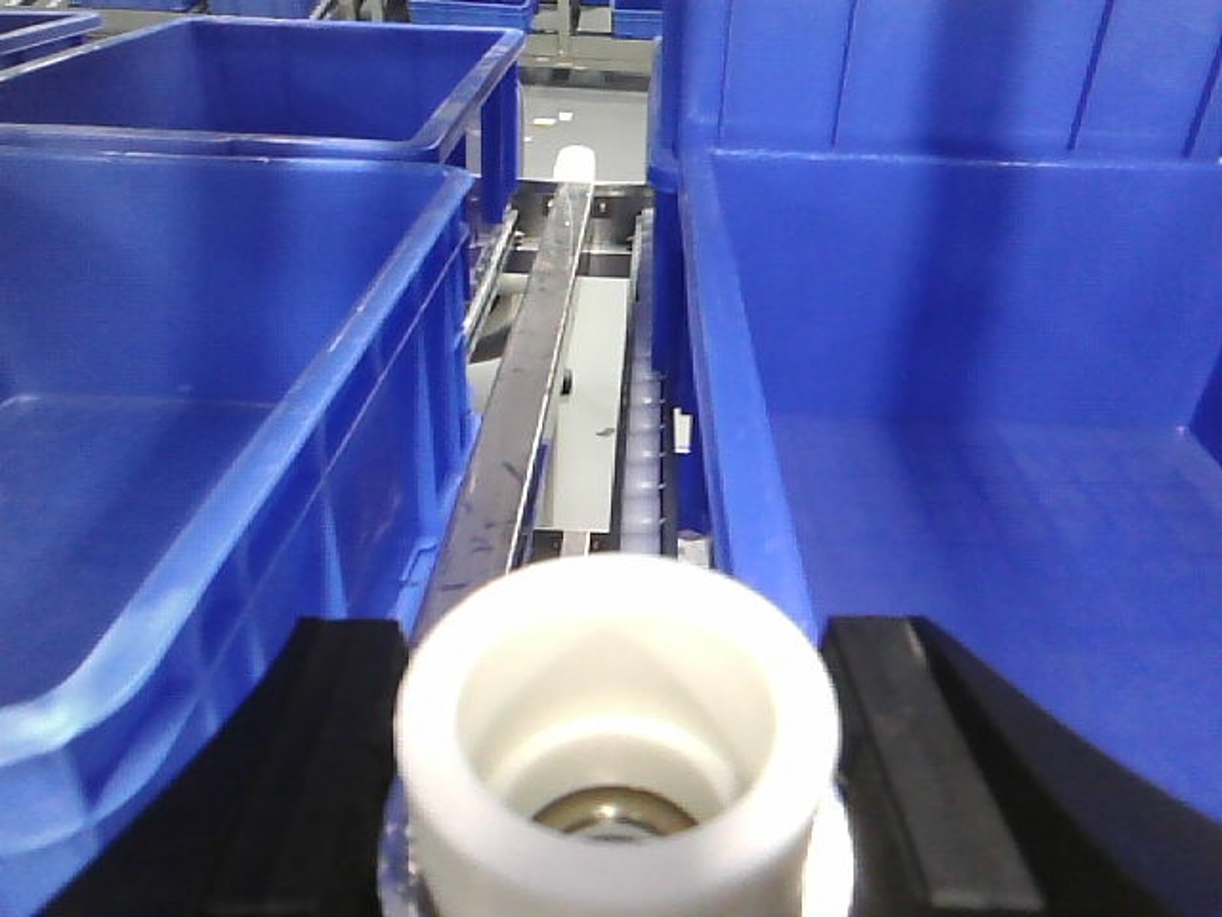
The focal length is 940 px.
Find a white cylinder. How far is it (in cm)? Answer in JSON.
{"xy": [646, 677], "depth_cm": 10.7}
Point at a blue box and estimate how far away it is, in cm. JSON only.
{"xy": [235, 415], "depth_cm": 55.7}
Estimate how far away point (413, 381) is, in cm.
40.8
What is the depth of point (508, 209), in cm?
98.0
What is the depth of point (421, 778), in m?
0.086
